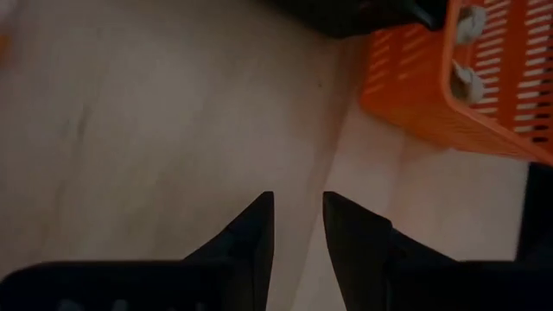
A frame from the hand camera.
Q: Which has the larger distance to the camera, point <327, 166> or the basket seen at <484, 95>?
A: the basket seen at <484, 95>
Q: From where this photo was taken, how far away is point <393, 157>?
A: 167 millimeters
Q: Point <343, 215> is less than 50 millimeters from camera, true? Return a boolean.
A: false
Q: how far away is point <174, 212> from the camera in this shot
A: 113 millimeters
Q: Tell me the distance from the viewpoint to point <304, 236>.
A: 138 millimeters
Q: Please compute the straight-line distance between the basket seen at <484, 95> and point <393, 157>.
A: 78 millimeters
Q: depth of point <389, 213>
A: 163 millimeters
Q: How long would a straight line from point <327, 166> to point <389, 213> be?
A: 51 millimeters
